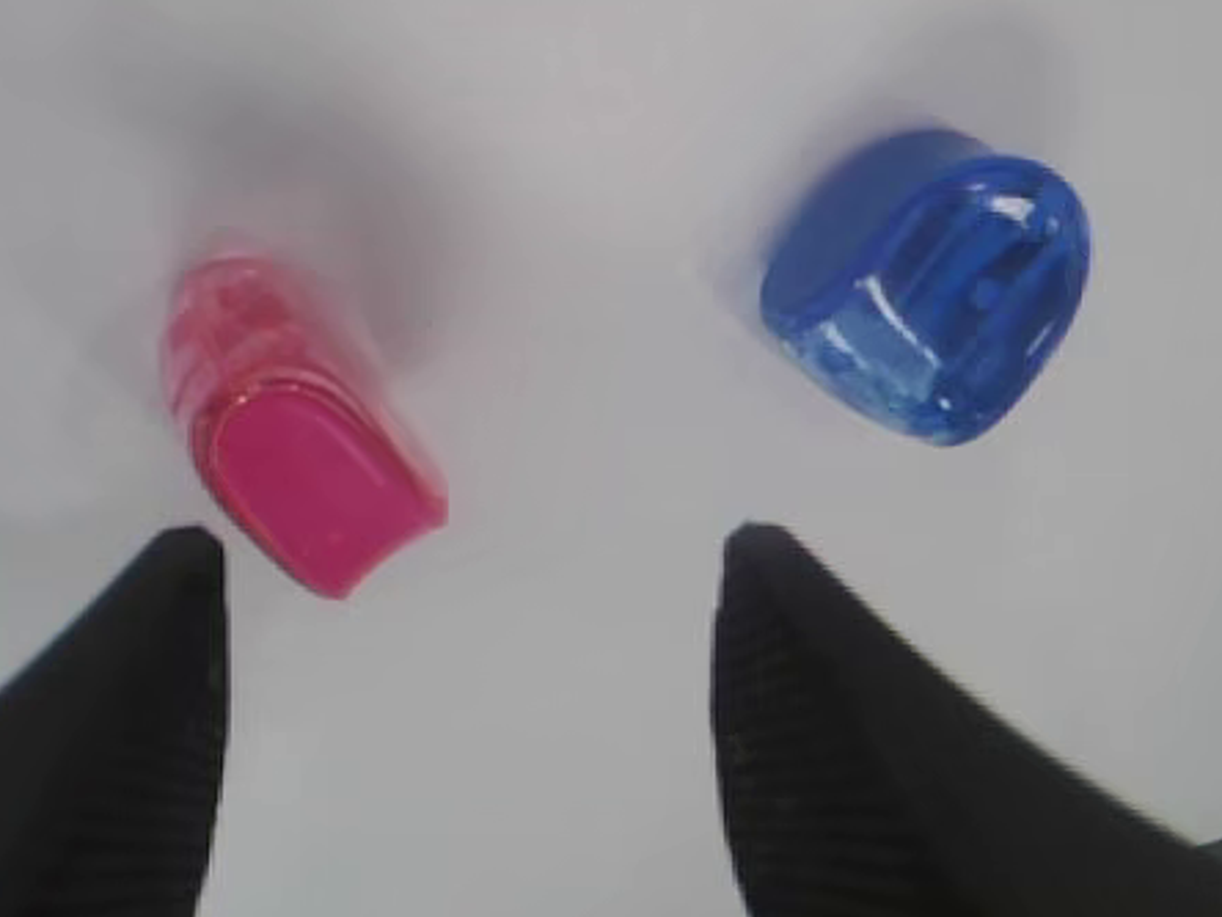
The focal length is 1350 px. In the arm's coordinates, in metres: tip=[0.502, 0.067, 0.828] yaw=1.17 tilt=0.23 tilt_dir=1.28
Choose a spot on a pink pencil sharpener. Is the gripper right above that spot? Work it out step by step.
Pink pencil sharpener: at (304, 452)
Where the gripper would land: (408, 461)
Offset right in the picture ≈ -0.012 m
Offset up in the picture ≈ 0.005 m
Picture right, in the arm's axes = (cos(yaw), sin(yaw)) = (cos(1.17), sin(1.17)) = (0.390, 0.921)
Picture up, in the arm's axes = (-sin(yaw), cos(yaw)) = (-0.921, 0.390)
Move = offset right × picture right + offset up × picture up = -0.012 × (0.390, 0.921) + 0.005 × (-0.921, 0.390) = (-0.009, -0.009) m
Goal = tip + move = (0.502, 0.067) + (-0.009, -0.009) = (0.493, 0.058) m
Distance to move = √((-0.009)² + (-0.009)²) = 0.013 m
Lined up (within 0.02 m)? 0.013 < 0.02, so yes
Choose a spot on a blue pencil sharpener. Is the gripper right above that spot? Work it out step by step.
Blue pencil sharpener: at (923, 287)
Where the gripper would land: (408, 461)
Offset right in the picture ≈ 0.072 m
Offset up in the picture ≈ 0.009 m
Picture right, in the arm's axes = (cos(yaw), sin(yaw)) = (cos(1.17), sin(1.17)) = (0.390, 0.921)
Picture up, in the arm's axes = (-sin(yaw), cos(yaw)) = (-0.921, 0.390)
Move = offset right × picture right + offset up × picture up = 0.072 × (0.390, 0.921) + 0.009 × (-0.921, 0.390) = (0.020, 0.070) m
Goal = tip + move = (0.502, 0.067) + (0.020, 0.070) = (0.522, 0.137) m
Distance to move = √(0.020² + 0.070²) = 0.073 m
Lined up (within 0.02 m)? 0.073 ≥ 0.02, so no
